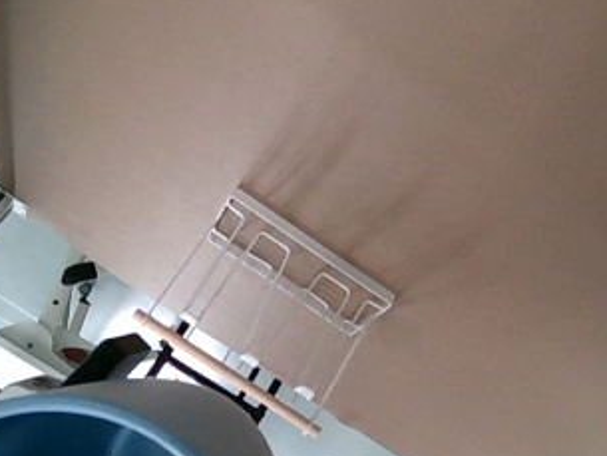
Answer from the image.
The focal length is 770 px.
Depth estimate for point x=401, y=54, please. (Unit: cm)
61.2

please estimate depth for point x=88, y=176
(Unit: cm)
104.5

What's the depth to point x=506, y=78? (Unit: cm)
57.6

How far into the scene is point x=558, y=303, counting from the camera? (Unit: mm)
753

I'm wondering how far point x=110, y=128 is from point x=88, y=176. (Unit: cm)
14.4

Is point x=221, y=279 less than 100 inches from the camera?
Yes

